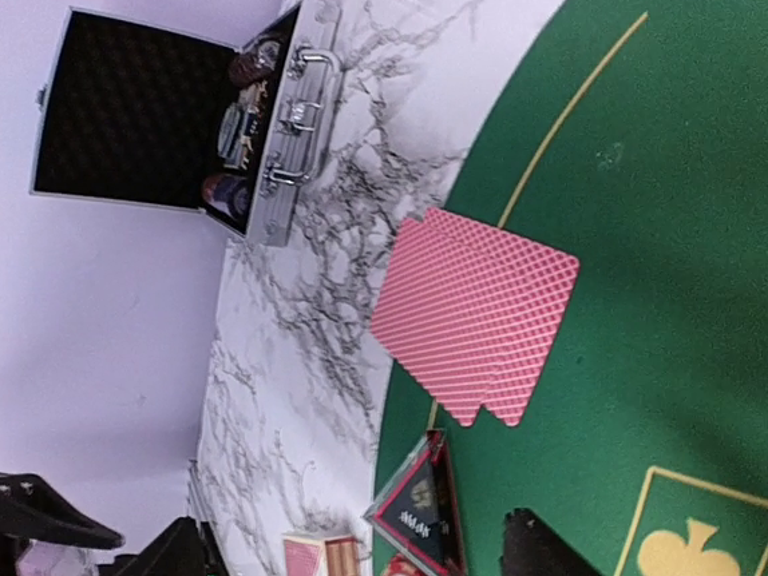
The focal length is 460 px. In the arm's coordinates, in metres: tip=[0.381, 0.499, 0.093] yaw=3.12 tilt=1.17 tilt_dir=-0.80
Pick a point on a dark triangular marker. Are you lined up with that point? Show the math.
Dark triangular marker: pixel (412, 512)
Going straight down, the gripper lands at: (560, 493)
Offset right in the picture ~ -0.073 m
Offset up in the picture ~ -0.014 m
Picture right, in the arm's axes = (cos(yaw), sin(yaw)) = (cos(3.12), sin(3.12)) = (-1.000, 0.022)
Picture up, in the arm's axes = (-sin(yaw), cos(yaw)) = (-0.022, -1.000)
Move = offset right * picture right + offset up * picture up = -0.073 * (-1.000, 0.022) + (-0.014) * (-0.022, -1.000) = (0.073, 0.012) m
New position = tip + move = (0.381, 0.499) + (0.073, 0.012) = (0.454, 0.511) m
Length of the move = sqrt(0.073**2 + 0.012**2) = 0.074 m
Lined up (within 0.02 m)? 0.074 >= 0.02, so no
